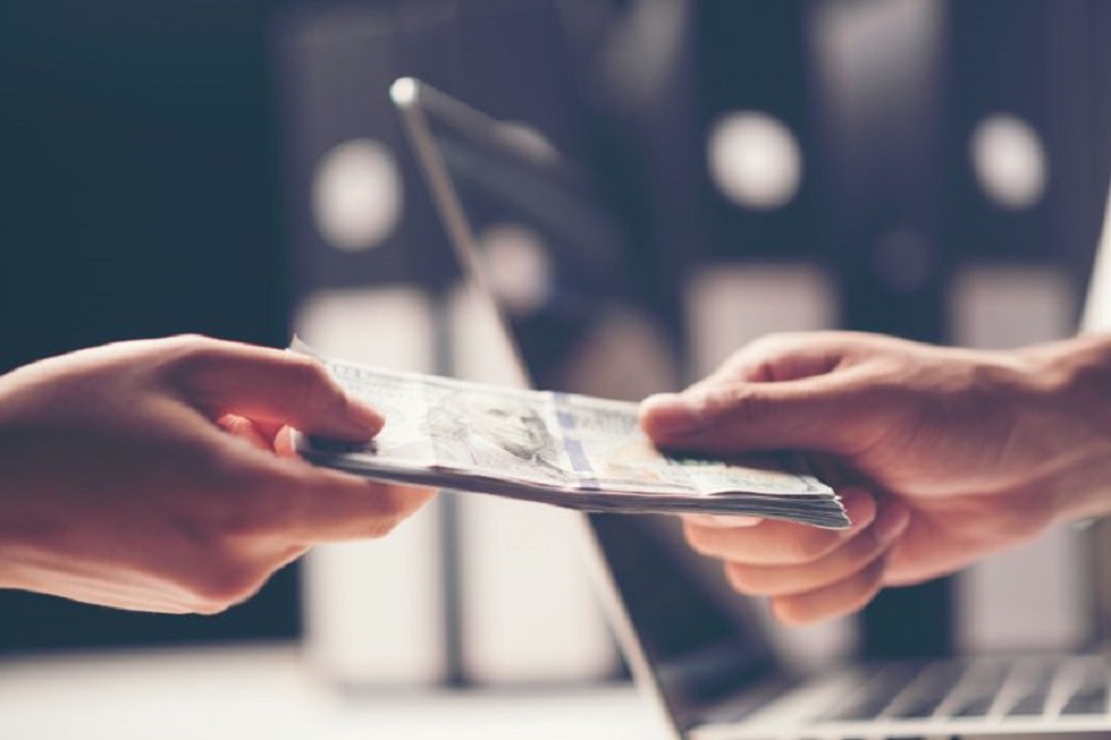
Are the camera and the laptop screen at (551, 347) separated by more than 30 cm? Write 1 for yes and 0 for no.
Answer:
1
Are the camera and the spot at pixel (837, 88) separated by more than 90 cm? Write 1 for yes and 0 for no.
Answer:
0
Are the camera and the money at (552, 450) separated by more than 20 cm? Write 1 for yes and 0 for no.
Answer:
1
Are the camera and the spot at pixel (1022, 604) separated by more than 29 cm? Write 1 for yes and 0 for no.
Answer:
1
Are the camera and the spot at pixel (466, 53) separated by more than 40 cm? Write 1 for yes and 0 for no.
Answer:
1
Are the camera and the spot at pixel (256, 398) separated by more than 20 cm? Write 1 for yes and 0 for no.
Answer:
1
